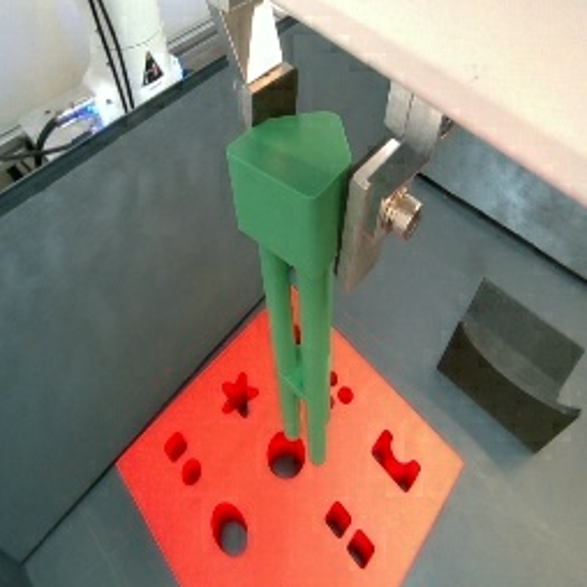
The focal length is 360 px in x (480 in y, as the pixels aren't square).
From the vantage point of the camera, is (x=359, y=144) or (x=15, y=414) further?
(x=359, y=144)

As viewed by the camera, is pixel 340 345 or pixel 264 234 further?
pixel 340 345

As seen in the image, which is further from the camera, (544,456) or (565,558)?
(544,456)

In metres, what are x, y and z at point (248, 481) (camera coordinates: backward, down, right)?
(-0.325, 0.128, -0.041)

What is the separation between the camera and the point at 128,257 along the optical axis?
0.383m

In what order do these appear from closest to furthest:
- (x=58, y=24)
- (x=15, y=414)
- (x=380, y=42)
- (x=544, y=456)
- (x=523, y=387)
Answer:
1. (x=380, y=42)
2. (x=15, y=414)
3. (x=523, y=387)
4. (x=544, y=456)
5. (x=58, y=24)

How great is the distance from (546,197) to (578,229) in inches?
2.04

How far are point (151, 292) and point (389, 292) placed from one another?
11.90 inches

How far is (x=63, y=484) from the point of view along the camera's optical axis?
349mm

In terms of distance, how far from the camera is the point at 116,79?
0.512 metres

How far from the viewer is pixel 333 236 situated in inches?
5.28

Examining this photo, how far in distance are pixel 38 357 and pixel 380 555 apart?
1.114 feet

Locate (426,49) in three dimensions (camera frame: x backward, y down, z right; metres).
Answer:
(-0.074, -0.037, 0.027)

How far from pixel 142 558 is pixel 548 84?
0.397 metres

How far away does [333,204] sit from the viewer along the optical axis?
0.129 meters

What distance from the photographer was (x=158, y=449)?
1.106ft

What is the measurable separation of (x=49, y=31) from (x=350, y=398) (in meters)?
0.825

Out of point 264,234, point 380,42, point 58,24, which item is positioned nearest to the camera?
point 380,42

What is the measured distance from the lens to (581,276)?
1.641 ft

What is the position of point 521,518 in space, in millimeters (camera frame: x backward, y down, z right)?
(-360, 169, 227)

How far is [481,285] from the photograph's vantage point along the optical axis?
459mm

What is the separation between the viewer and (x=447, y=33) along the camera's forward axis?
0.235ft

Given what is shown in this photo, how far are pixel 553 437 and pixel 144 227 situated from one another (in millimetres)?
456
